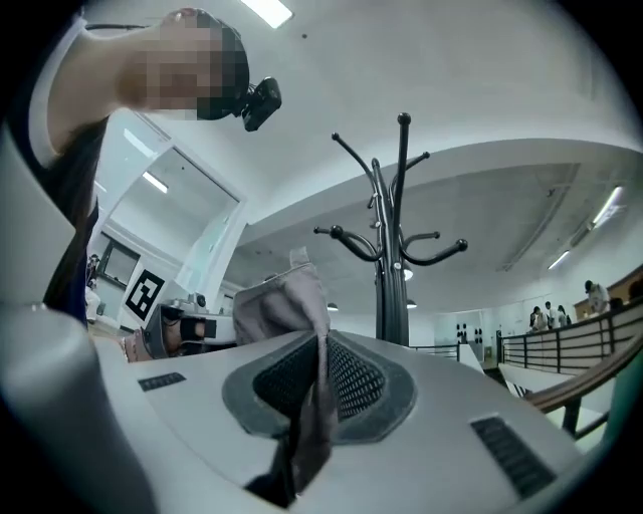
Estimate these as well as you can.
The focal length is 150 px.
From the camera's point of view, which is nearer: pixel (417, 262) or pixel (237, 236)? pixel (417, 262)
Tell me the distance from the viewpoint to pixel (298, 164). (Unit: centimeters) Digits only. 161.2
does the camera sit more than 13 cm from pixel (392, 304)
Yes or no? Yes.
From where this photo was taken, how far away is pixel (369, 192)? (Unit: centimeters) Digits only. 100.3
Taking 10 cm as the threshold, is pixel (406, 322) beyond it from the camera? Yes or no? Yes.
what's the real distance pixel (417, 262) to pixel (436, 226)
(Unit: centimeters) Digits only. 313.5
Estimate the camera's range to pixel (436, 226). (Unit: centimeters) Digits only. 253.0
